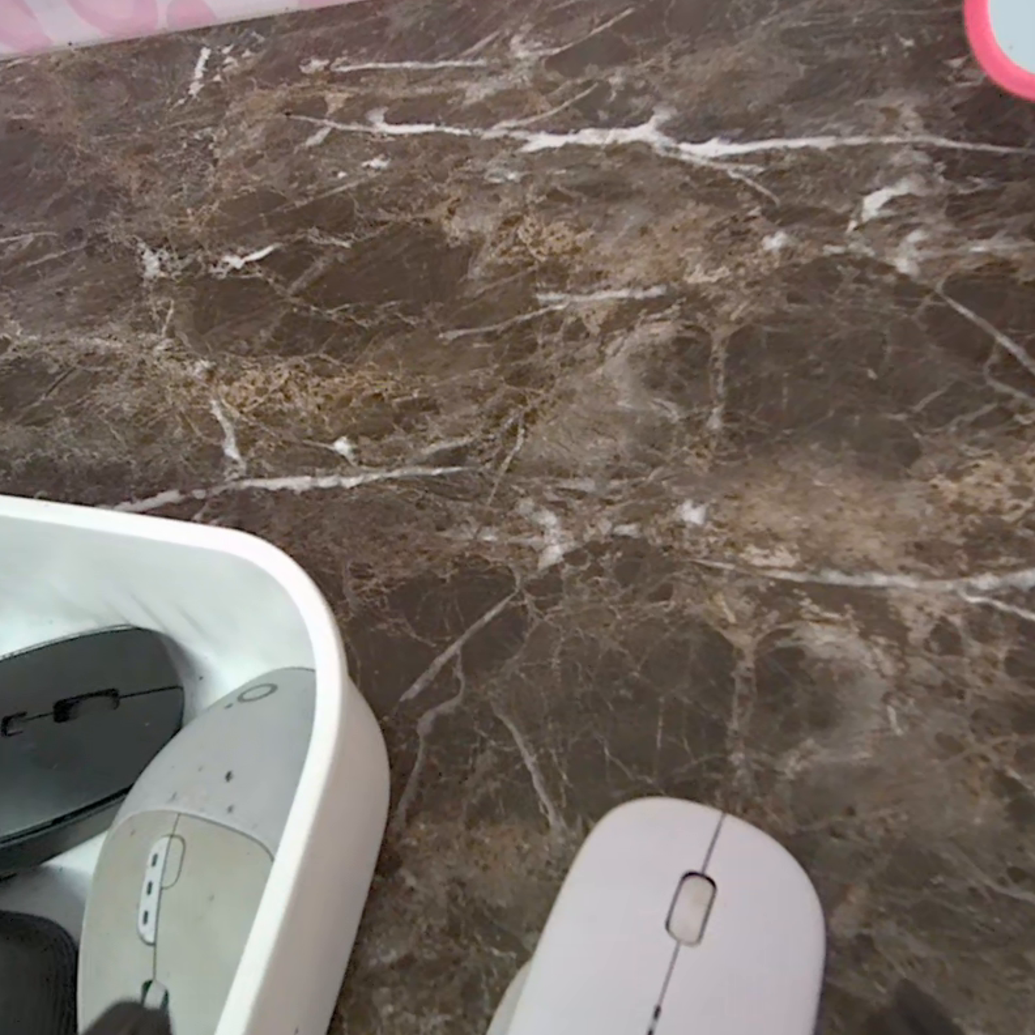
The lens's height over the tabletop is 8.9in.
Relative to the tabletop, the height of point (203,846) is 1.7in.
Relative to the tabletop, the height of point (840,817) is 0.0in.
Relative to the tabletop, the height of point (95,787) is 0.9in.
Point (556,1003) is 1.2in above the tabletop.
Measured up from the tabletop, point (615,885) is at 1.1in.
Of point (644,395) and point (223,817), point (223,817) is higher.
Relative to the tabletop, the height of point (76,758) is 1.0in.
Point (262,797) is 1.7in above the tabletop.
